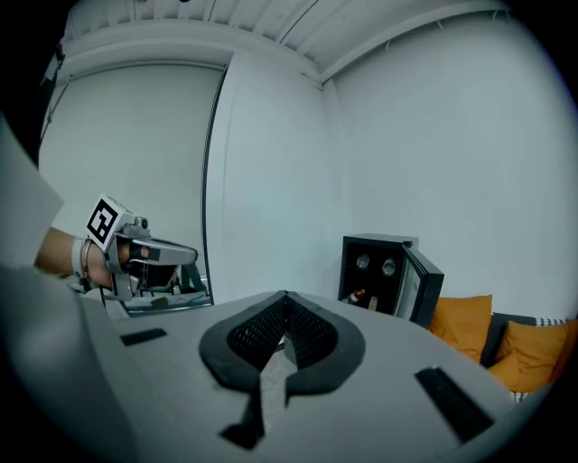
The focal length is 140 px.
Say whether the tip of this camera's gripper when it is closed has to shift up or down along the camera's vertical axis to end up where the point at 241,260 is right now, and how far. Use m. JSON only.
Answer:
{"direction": "down", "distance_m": 0.159}

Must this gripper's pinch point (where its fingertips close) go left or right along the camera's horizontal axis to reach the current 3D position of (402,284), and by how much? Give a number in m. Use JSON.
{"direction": "right", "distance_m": 0.498}

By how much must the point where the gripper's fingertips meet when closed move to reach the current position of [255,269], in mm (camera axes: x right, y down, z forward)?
(-215, 225, 752)

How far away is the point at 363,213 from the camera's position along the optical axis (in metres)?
1.012

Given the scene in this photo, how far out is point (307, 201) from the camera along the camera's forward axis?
42.53 inches

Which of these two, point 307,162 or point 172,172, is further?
point 307,162

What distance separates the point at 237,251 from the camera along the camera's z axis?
793 mm

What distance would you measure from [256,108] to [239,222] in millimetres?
841

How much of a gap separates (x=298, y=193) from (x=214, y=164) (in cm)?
61.4

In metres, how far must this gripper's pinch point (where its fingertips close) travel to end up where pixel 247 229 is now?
0.758

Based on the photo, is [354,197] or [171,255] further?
[354,197]

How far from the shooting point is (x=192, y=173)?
0.804 meters

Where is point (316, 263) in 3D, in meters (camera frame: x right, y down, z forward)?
(0.241, 0.325, 1.162)

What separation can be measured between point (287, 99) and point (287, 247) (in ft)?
4.137

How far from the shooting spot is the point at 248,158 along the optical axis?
801mm

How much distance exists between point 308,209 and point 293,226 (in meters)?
0.202

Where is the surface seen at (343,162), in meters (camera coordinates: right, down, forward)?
(0.482, -0.568, 1.097)

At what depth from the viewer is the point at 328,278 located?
1236 mm

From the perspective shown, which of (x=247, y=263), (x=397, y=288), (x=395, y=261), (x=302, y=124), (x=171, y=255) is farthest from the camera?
(x=302, y=124)

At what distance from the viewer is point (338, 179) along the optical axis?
1.153 meters

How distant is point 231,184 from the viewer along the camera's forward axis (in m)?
0.756

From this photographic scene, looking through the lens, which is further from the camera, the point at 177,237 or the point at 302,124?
the point at 302,124

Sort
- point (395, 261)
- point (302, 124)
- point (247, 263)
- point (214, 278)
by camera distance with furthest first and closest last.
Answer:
point (302, 124) → point (247, 263) → point (214, 278) → point (395, 261)

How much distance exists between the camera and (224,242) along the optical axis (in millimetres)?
746

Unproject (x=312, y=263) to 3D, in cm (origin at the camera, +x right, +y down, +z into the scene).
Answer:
(20.5, 31.8, 114.1)

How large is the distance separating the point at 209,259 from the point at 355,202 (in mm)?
1135

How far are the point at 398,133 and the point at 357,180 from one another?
19.35 inches
